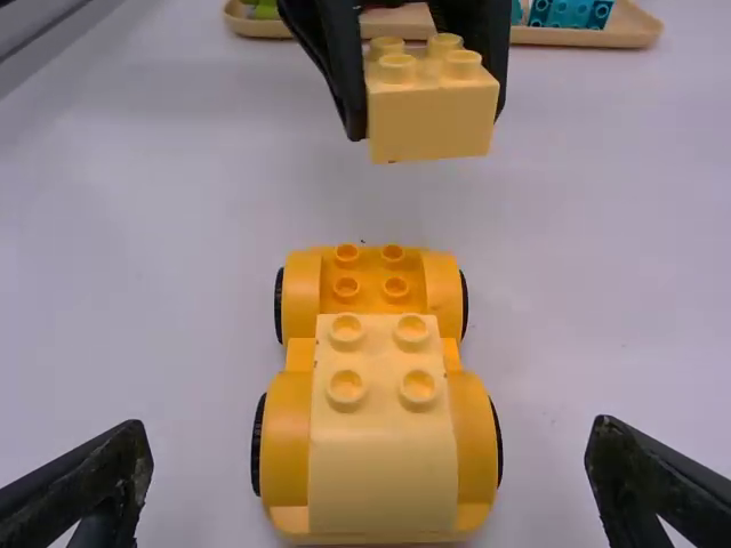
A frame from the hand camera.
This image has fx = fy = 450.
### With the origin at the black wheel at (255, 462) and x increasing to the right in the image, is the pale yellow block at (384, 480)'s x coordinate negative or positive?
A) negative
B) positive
B

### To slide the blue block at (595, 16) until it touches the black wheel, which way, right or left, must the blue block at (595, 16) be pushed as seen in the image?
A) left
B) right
A

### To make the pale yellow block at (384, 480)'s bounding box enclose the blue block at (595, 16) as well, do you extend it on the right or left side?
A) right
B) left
A

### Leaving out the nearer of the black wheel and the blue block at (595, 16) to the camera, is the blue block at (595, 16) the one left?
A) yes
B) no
A

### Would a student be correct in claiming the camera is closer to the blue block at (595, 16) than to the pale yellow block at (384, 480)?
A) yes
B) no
B

